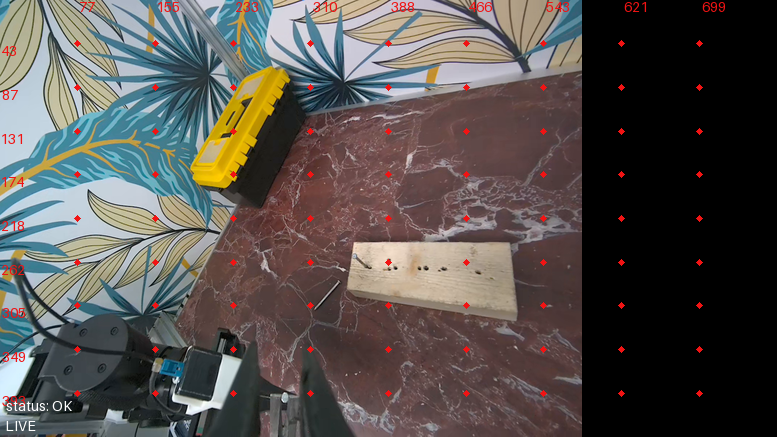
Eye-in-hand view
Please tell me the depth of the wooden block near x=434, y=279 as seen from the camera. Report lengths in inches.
13.6 inches
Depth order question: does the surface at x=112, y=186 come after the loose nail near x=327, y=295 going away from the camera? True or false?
true
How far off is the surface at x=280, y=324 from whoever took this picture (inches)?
19.4 inches
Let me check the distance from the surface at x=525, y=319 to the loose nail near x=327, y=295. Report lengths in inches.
10.3 inches
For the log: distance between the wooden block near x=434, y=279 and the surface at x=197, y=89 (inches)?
29.2 inches
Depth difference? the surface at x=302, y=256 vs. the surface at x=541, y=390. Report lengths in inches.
10.2 inches
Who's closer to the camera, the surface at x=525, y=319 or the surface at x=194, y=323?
the surface at x=525, y=319
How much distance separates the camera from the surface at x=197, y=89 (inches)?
28.1 inches
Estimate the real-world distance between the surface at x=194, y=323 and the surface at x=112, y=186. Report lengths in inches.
15.4 inches
